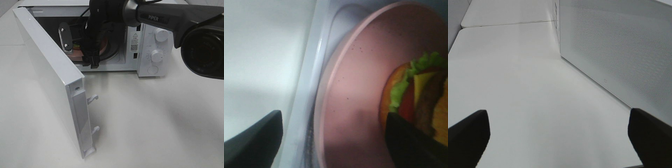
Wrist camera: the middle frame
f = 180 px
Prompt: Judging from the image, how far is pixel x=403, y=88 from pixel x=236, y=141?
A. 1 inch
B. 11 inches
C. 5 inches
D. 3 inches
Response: C

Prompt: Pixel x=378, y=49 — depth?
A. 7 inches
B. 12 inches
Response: A

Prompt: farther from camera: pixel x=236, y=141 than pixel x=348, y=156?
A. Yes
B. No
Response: B

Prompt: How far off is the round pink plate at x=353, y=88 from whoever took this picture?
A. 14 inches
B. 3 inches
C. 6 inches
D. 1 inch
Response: C

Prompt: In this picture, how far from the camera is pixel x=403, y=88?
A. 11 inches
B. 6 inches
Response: B

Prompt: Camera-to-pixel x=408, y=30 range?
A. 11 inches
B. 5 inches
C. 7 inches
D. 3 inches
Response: C

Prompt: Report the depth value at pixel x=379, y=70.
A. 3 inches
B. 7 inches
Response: B

